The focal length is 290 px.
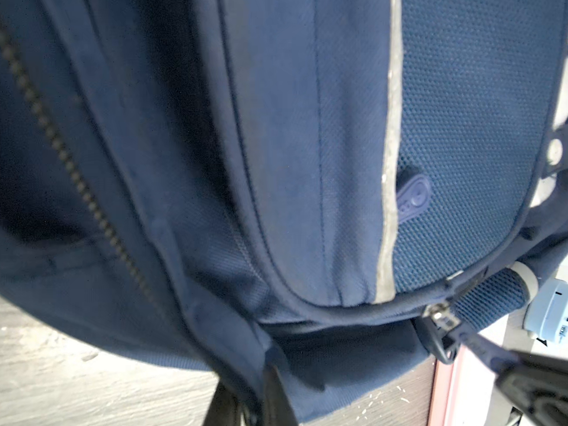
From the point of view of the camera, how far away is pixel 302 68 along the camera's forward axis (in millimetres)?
71

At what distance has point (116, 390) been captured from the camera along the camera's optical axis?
0.413 ft

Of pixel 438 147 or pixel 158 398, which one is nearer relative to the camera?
pixel 438 147

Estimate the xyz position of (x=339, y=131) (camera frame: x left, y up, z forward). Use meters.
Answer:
(-0.015, 0.021, 0.084)

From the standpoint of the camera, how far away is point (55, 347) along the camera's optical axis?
10.7 cm

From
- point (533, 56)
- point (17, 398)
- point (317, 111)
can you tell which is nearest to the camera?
point (317, 111)

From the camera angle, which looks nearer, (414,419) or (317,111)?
(317,111)

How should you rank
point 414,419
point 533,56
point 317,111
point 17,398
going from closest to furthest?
point 317,111
point 17,398
point 533,56
point 414,419

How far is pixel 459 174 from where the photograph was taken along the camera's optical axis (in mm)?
127

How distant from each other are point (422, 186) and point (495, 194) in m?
0.050

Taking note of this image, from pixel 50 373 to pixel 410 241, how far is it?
0.501 ft

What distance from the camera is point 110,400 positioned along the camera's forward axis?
0.125m

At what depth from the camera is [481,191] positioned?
0.447ft

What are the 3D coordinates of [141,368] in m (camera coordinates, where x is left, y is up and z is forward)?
(0.069, -0.070, 0.132)

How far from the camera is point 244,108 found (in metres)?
0.066

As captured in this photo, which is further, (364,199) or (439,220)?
(439,220)

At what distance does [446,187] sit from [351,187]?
52 mm

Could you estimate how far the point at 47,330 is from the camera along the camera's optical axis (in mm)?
104

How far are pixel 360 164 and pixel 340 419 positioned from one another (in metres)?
0.237

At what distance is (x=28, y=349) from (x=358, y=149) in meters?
0.139

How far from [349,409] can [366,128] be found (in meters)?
0.247

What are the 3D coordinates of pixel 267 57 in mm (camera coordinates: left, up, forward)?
(4, 32, 65)

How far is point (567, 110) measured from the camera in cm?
18.2
